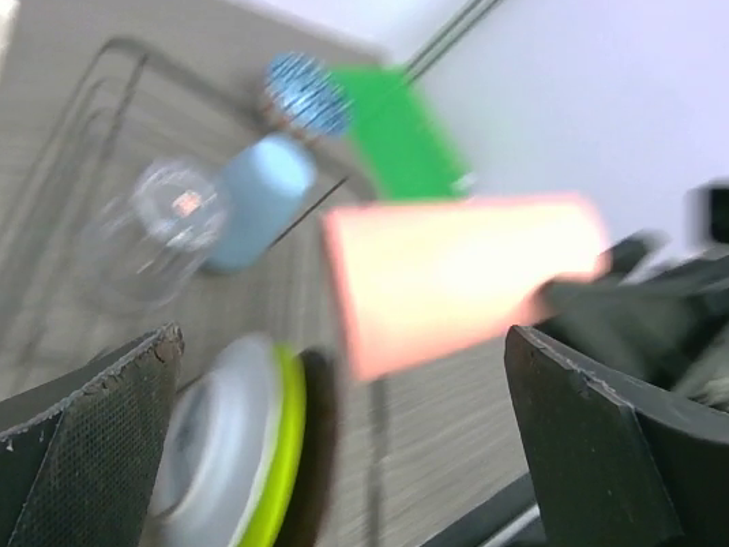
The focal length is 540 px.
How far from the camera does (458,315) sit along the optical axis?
23.6cm

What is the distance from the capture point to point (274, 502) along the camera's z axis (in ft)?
0.87

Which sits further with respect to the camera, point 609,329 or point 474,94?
point 474,94

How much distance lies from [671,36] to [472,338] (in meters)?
0.68

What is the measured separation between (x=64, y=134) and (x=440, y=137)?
0.60 meters

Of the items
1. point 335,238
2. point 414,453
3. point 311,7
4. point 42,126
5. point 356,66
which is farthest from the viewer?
point 356,66

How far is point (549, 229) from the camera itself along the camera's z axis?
9.94 inches

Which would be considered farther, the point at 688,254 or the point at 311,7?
the point at 311,7

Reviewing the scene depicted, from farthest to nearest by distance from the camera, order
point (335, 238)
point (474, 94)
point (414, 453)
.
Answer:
point (474, 94) → point (414, 453) → point (335, 238)

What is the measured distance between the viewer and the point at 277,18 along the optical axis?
2.489 feet

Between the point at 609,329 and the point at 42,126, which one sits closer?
the point at 609,329

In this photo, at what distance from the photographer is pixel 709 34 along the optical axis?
0.68 meters

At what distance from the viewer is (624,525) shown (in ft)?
0.29

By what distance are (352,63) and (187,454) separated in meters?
0.70

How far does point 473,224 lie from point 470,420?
0.43m

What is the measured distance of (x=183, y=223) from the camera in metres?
0.35

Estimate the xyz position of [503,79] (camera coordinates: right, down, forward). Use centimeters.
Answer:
(22.8, -31.7, 87.5)

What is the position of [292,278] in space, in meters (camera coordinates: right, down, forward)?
(-0.073, 0.006, 0.543)

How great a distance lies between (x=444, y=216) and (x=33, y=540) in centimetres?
20.1

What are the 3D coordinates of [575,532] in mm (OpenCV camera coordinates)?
(42, 52, 106)

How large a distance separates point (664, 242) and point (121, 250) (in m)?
0.68

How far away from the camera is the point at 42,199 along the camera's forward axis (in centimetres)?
40.6

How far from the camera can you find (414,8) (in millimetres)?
868
